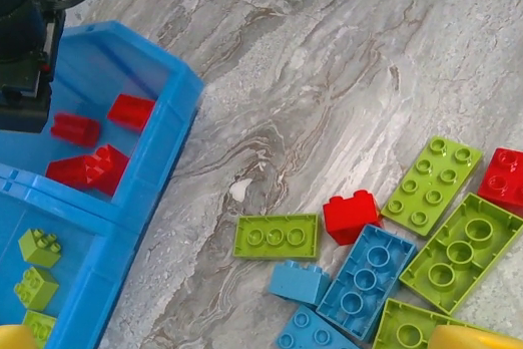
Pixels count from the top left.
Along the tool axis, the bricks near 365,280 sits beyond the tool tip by 126 mm.
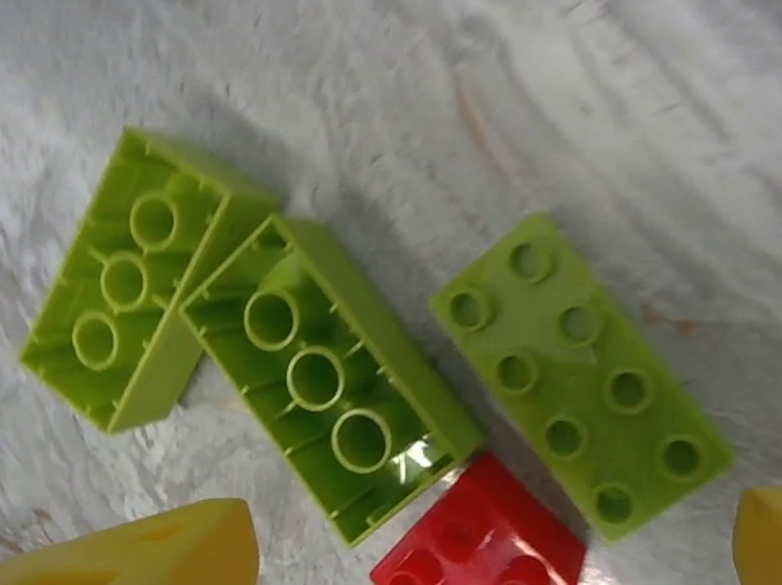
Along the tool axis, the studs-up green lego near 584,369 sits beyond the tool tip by 40 mm.
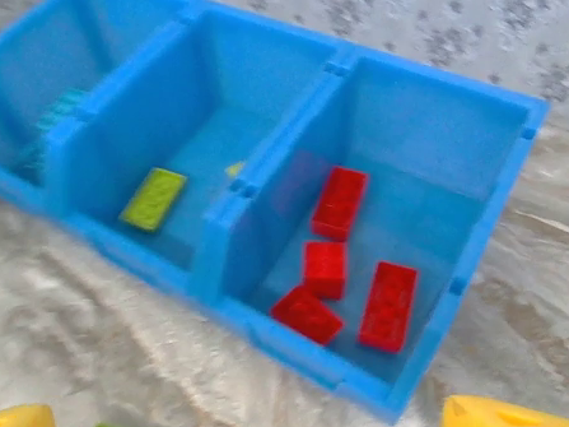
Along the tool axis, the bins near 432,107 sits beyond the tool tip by 332 mm.
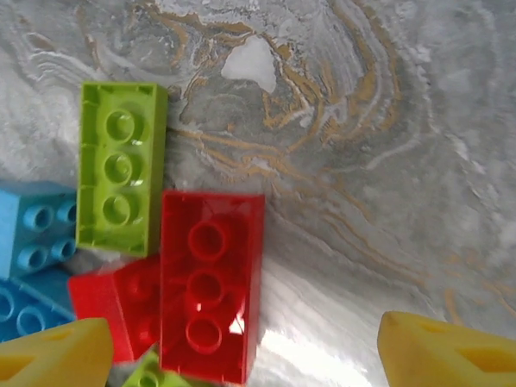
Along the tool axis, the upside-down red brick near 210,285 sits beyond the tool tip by 23 mm.
